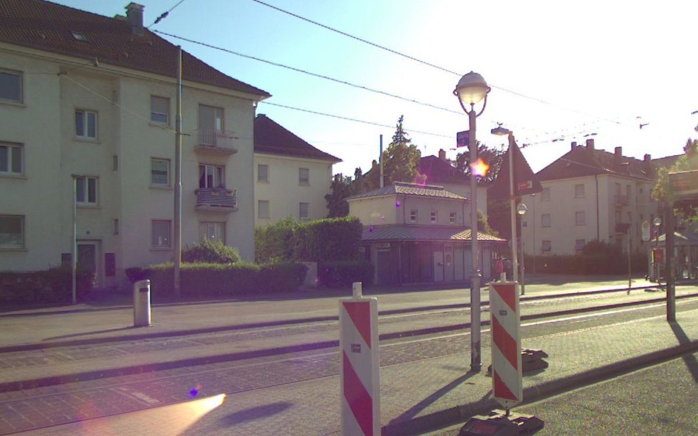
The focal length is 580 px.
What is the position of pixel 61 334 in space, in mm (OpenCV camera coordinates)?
(-5934, 2305, 11741)

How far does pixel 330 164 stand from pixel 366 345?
140 ft

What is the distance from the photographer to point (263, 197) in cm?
4830

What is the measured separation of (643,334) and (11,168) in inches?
934

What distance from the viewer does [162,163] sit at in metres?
28.2

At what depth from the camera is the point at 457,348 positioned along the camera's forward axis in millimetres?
9884

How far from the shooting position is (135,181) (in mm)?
26971

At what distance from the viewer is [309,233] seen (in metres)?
33.2

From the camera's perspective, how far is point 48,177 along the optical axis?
24.4m

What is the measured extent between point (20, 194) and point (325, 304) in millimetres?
13773

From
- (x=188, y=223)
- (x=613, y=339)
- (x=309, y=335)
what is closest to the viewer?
(x=613, y=339)

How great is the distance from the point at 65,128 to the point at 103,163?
6.90ft

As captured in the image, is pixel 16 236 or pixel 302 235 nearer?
pixel 16 236

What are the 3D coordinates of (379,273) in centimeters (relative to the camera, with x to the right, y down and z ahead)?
(177, 316, 3421)

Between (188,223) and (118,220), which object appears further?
(188,223)

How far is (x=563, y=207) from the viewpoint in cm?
6459

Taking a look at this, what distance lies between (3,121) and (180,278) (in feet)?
30.8

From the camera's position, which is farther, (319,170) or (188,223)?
(319,170)

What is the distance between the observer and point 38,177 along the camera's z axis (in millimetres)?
24195

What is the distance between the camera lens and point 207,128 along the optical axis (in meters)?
29.9

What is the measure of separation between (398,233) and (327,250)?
13.6 ft

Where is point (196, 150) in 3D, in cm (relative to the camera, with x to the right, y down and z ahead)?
(-768, -327, 2922)

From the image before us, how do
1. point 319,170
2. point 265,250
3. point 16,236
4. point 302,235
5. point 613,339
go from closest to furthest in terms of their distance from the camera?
1. point 613,339
2. point 16,236
3. point 302,235
4. point 265,250
5. point 319,170
